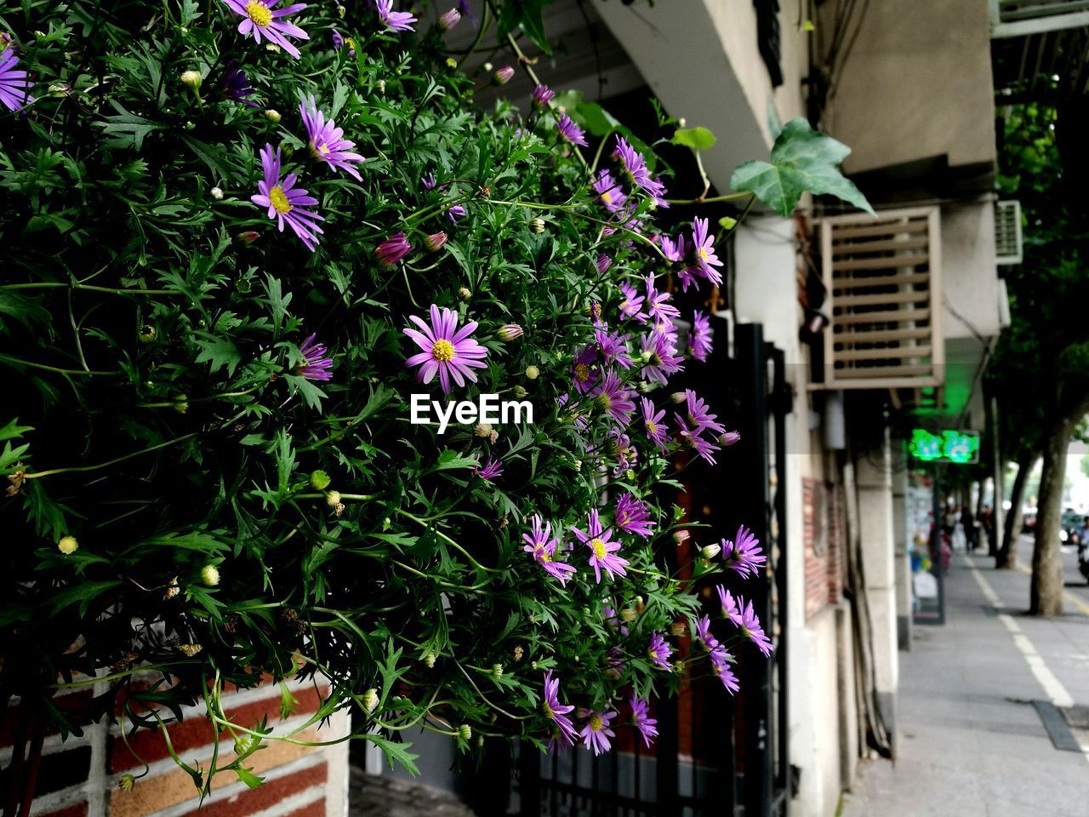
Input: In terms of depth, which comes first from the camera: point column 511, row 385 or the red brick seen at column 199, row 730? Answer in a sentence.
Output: The nearer one is point column 511, row 385.
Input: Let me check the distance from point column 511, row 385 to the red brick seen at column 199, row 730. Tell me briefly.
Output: Straight line: 46.1 centimeters.
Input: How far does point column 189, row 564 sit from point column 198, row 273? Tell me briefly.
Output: 19.7 centimeters
